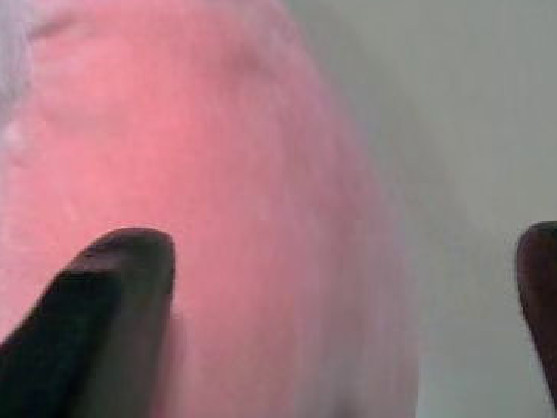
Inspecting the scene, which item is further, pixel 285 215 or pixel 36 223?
pixel 285 215

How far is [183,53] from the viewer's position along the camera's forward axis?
0.180 m

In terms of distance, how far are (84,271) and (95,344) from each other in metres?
0.016

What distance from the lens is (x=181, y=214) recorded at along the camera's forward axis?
0.512ft

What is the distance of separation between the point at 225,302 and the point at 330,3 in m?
0.506

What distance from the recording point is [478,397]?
1.497 ft

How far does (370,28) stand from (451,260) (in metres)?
0.235

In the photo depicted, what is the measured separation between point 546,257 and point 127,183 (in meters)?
0.100

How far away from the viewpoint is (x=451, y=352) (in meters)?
0.467

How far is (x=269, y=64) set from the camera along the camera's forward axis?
207 millimetres

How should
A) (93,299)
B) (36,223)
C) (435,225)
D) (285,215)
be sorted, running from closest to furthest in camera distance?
1. (93,299)
2. (36,223)
3. (285,215)
4. (435,225)

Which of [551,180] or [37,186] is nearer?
[37,186]

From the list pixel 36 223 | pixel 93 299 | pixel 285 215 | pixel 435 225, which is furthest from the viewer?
pixel 435 225

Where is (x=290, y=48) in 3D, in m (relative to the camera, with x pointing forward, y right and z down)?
(0.227, 0.004, -0.058)

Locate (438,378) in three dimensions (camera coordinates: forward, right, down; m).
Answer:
(0.461, 0.116, 0.124)

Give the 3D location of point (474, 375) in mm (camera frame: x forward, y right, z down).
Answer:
(461, 143, 122)

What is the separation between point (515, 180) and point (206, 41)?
0.401 meters

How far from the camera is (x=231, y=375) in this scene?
0.478 feet

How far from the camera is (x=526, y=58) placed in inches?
22.43

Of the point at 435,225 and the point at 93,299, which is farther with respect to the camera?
the point at 435,225

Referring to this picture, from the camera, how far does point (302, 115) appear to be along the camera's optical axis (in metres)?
0.214

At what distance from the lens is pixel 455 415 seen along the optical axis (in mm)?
453

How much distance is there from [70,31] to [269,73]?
0.202ft
